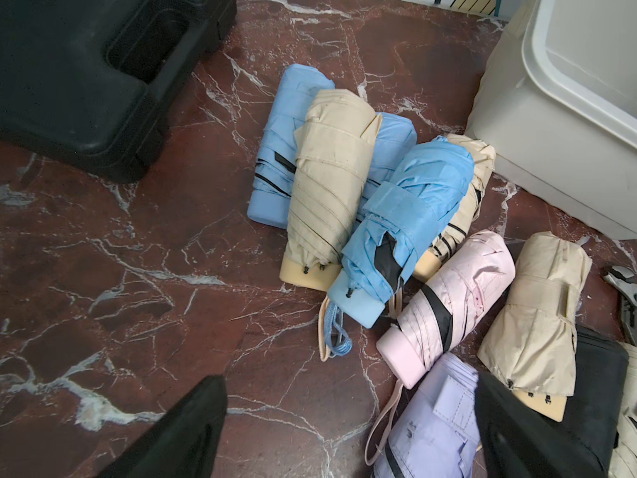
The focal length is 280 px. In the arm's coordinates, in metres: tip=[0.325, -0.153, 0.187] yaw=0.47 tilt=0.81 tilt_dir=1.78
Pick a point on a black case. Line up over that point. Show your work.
Black case: pixel (72, 57)
Where the gripper would land: (296, 346)
Gap right in the image ≈ -0.186 m
Gap up in the image ≈ 0.199 m
Image right, in the arm's axes = (cos(yaw), sin(yaw)) = (cos(0.47), sin(0.47)) = (0.892, 0.453)
Image up, in the arm's axes = (-sin(yaw), cos(yaw)) = (-0.453, 0.892)
Move = gap right × image right + gap up × image up = -0.186 × (0.892, 0.453) + 0.199 × (-0.453, 0.892) = (-0.256, 0.093) m
Target = tip + move = (0.325, -0.153) + (-0.256, 0.093) = (0.069, -0.060) m
Length of the move = √((-0.256)² + 0.093²) = 0.272 m
Lined up before moving (within 0.02 m)? 0.272 ≥ 0.02, so no
